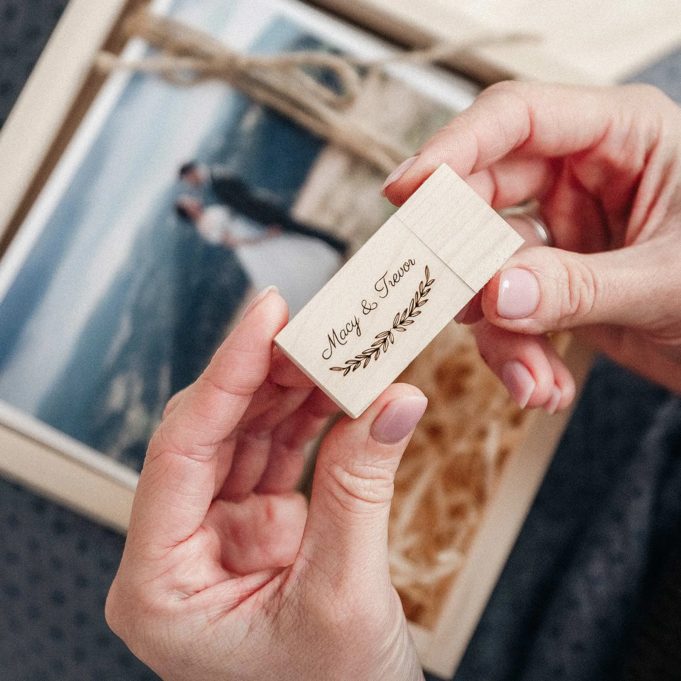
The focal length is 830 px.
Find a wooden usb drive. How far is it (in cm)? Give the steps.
Location: (399, 291)
Endpoints: (313, 379), (482, 201)
Apparent size = √((482 − 313)² + (379 − 201)²) = 245 px
Real size ≈ 5.8 cm
Distance from the camera = focal length × real size ÷ apparent size = 830 × 5.8 ÷ 245 = 19.6 cm
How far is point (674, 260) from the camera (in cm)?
22.0
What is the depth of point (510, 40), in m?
0.275
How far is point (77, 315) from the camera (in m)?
0.274
